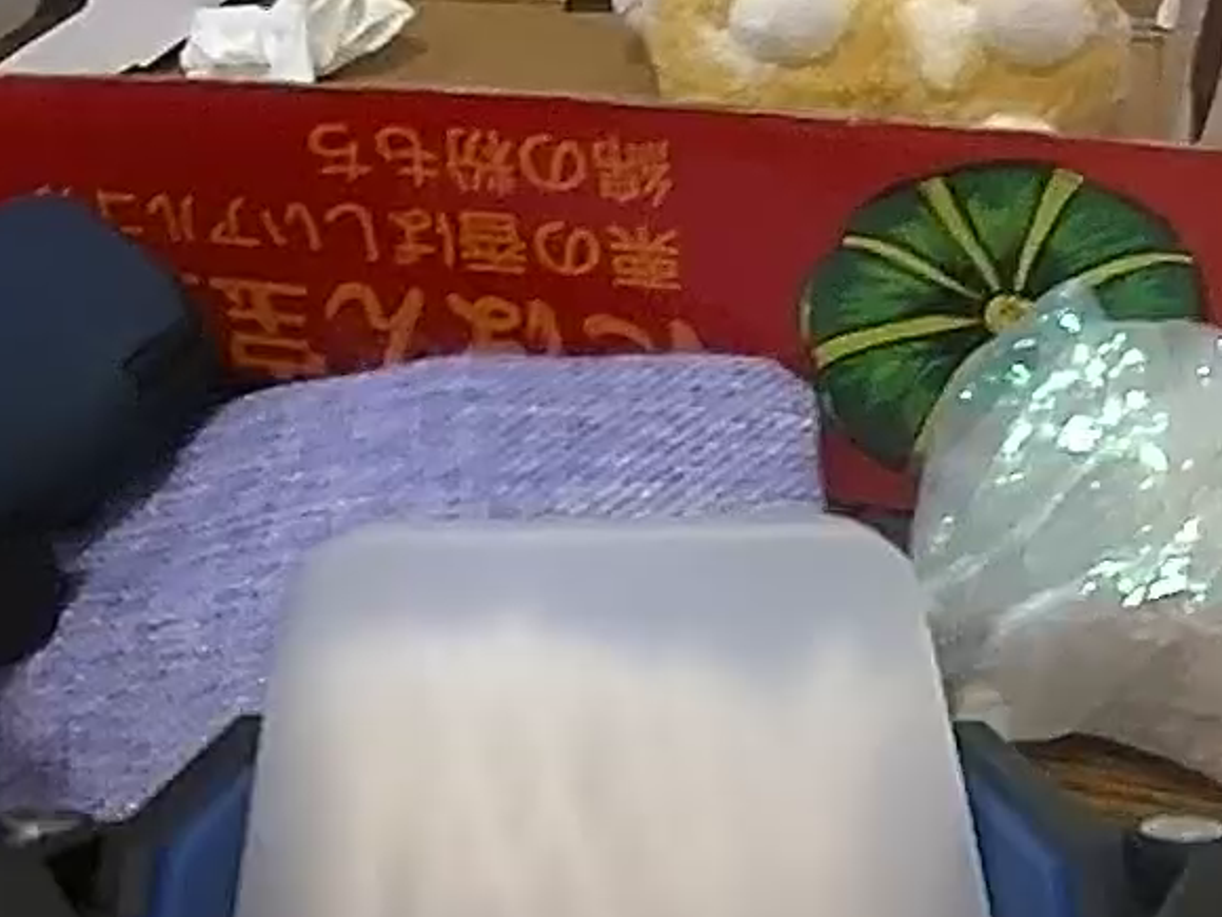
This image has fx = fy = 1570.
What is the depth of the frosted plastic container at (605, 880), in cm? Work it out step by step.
Physical span ≈ 5.4 cm
Edges: (243, 871), (978, 871)
Span in the image = 978 - 243 = 735 px
Distance = focal length × physical span / span in the image = 1570 × 5.4 / 735 = 11.5 cm
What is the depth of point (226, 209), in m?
0.26
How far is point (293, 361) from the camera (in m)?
0.27
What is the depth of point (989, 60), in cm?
31.4
